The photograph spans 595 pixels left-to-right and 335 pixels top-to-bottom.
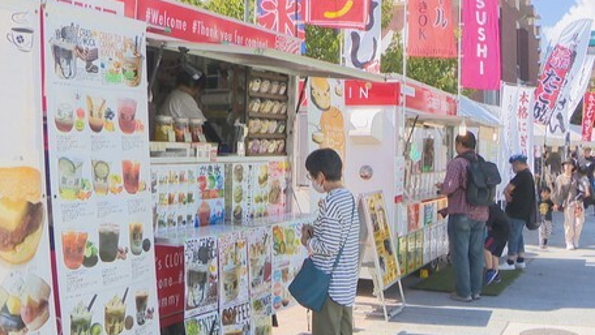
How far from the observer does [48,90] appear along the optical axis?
3.38m

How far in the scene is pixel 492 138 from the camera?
13.4 metres

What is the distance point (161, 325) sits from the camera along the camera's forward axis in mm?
4713

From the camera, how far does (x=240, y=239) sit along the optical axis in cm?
480

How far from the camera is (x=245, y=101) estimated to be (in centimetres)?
636

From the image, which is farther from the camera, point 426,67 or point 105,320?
point 426,67

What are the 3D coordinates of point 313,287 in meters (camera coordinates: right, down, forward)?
(0.11, 0.83, 4.49)

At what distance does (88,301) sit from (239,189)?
231cm

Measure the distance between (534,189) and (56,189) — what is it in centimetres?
792

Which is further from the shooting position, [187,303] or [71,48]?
[187,303]

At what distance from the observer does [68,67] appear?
3.50 metres

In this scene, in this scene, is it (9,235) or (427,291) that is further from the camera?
(427,291)

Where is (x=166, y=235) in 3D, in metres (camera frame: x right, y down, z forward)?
(-0.92, 0.48, 4.66)

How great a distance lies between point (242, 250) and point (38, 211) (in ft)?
5.94

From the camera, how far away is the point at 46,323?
3.30 meters

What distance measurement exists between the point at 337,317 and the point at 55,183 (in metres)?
2.17

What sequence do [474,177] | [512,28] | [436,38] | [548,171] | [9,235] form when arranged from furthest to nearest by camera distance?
[512,28] → [548,171] → [436,38] → [474,177] → [9,235]

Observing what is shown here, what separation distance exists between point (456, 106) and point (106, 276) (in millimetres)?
8516

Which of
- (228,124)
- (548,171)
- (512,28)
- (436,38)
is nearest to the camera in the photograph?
(228,124)

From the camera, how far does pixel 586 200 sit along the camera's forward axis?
1219 centimetres

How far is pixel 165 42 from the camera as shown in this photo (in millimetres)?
4567

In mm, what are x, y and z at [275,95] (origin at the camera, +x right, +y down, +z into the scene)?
(-222, -746, 6808)

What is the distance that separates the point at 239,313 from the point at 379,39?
881 cm
